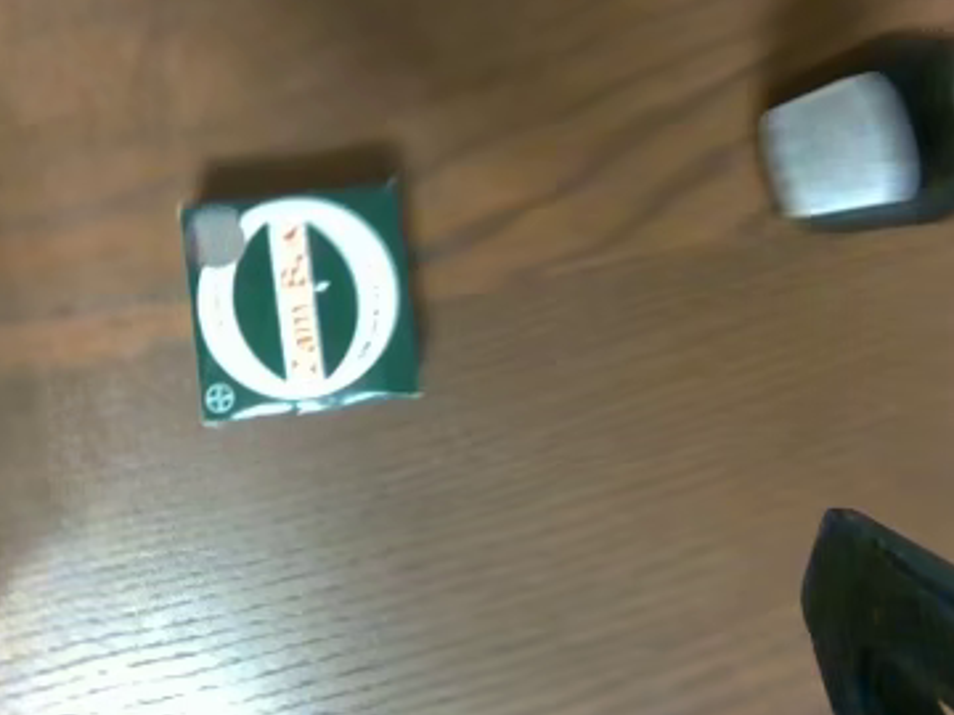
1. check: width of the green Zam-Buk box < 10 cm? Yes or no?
Yes
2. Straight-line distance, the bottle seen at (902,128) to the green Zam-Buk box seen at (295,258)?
15.9 cm
